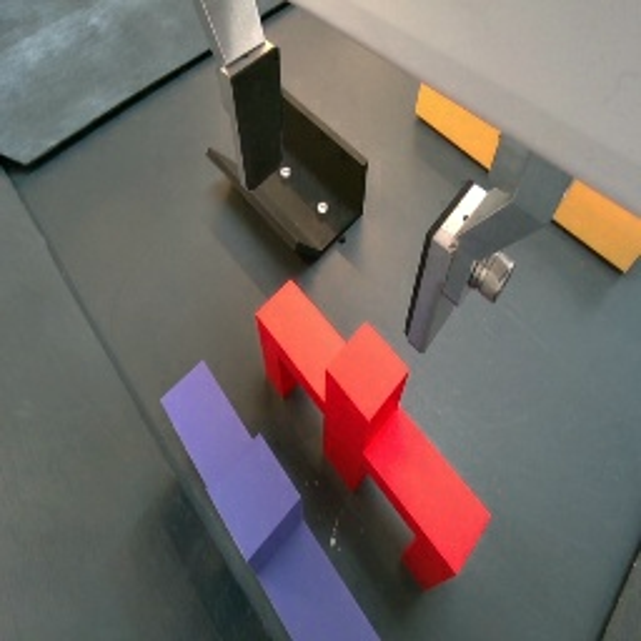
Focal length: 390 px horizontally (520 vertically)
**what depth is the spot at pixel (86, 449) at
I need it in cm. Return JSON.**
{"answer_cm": 24.1}

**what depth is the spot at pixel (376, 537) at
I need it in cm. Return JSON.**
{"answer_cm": 25.8}

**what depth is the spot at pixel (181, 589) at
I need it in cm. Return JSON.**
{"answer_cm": 21.6}

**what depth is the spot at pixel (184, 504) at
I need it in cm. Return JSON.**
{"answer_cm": 25.3}

